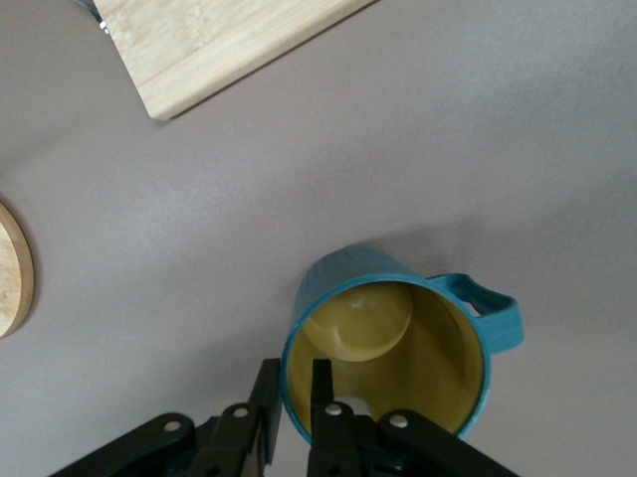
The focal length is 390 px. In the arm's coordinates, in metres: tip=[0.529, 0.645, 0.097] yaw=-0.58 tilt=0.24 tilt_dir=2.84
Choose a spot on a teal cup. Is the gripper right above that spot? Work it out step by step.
Teal cup: at (398, 328)
Spot straight below the gripper: (295, 380)
Gap right in the image: about 0.041 m
Gap up in the image: about -0.004 m
Image right, in the arm's axes = (cos(yaw), sin(yaw)) = (cos(-0.58), sin(-0.58)) = (0.836, -0.548)
Image up, in the arm's axes = (-sin(yaw), cos(yaw)) = (0.548, 0.836)
Move = gap right * image right + gap up * image up = 0.041 * (0.836, -0.548) + (-0.004) * (0.548, 0.836) = (0.032, -0.026) m
Goal = tip + move = (0.529, 0.645) + (0.032, -0.026) = (0.561, 0.619) m
Distance to move = sqrt(0.032^2 + (-0.026)^2) = 0.041 m
Lined up (within 0.02 m)? 0.041 >= 0.02, so no
